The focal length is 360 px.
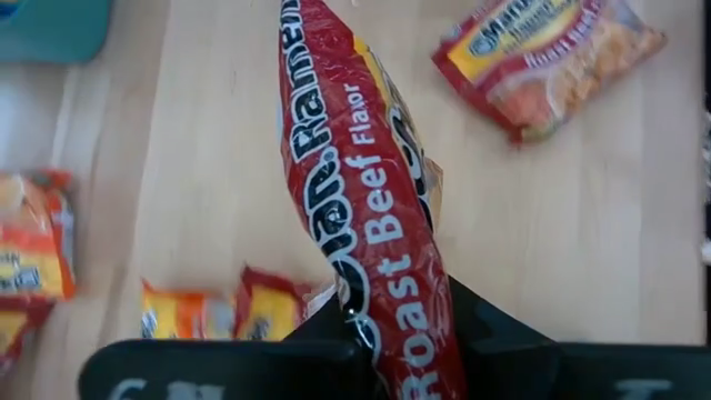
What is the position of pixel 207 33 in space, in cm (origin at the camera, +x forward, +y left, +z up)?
(33.9, 14.4, 16.1)

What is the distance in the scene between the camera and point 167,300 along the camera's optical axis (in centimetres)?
28.1

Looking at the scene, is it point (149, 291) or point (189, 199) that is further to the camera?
point (189, 199)

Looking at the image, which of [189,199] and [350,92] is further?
[189,199]

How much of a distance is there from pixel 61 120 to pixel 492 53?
0.396 m

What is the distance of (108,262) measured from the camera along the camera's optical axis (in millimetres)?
321

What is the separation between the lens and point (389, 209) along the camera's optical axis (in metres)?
0.066

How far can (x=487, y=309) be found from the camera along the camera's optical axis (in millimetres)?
69

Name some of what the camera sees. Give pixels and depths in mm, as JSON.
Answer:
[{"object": "red Roast Beef packet", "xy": [361, 240], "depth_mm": 65}]

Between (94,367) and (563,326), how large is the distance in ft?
1.086

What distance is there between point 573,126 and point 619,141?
4.0 cm

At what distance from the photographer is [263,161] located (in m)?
0.322

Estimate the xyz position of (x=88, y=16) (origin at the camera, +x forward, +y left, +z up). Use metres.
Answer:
(0.318, 0.242, 0.168)

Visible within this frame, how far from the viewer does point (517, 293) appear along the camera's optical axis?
29.6cm

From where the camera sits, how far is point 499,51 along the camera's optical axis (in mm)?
288

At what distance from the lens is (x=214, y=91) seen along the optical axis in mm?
332

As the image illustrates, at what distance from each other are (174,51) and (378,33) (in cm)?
19.3

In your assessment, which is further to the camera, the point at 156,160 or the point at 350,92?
the point at 156,160
